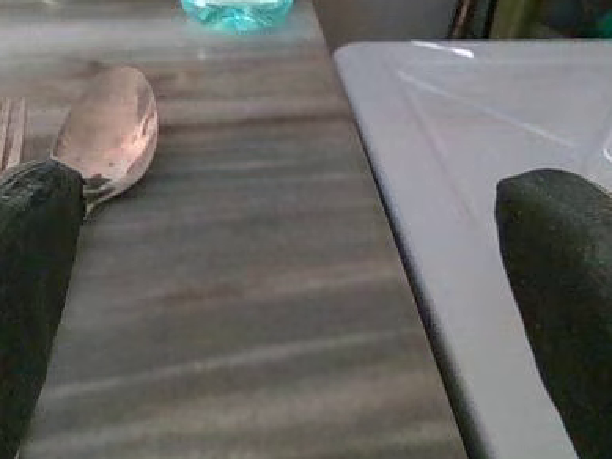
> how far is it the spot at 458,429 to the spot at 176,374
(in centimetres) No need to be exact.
8 cm
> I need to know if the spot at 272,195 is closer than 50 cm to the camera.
yes
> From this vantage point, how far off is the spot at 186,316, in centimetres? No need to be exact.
19 cm
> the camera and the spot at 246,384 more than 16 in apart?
no
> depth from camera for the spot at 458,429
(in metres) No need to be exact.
0.18 m
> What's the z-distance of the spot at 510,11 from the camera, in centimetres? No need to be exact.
62 cm
